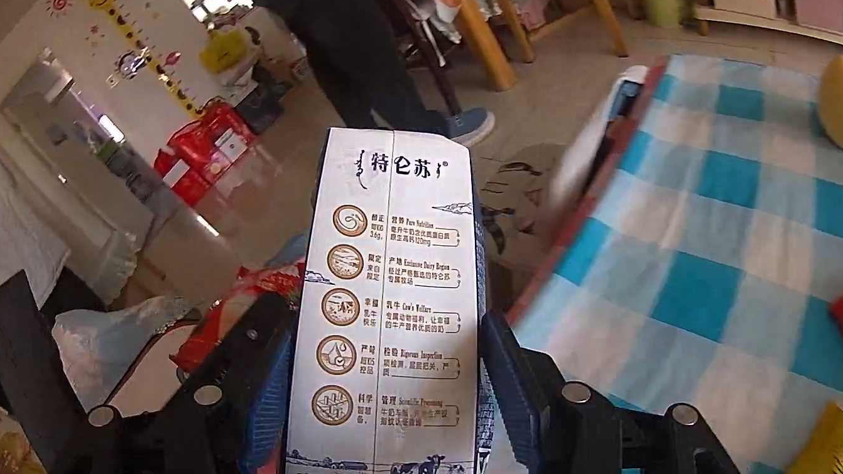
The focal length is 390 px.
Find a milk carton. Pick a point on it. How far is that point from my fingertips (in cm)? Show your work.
Where the fingertips would meet: at (401, 328), depth ≈ 12.9 cm
Milk carton: at (389, 308), depth ≈ 10.9 cm
Ahead = object depth − fingertip depth = 10.9 − 12.9 = -2.0 cm
Right of the fingertips ≈ -0.3 cm
Down from the fingertips ≈ -1.1 cm
Straight-line distance = √(ahead² + right² + down²) = √((-2.0)² + (-0.3)² + (-1.1)²) = 2.3 cm
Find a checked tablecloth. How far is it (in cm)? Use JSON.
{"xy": [710, 258], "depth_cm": 20.6}
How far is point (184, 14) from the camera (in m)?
2.552
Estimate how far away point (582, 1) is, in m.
1.492
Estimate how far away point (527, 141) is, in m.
1.134
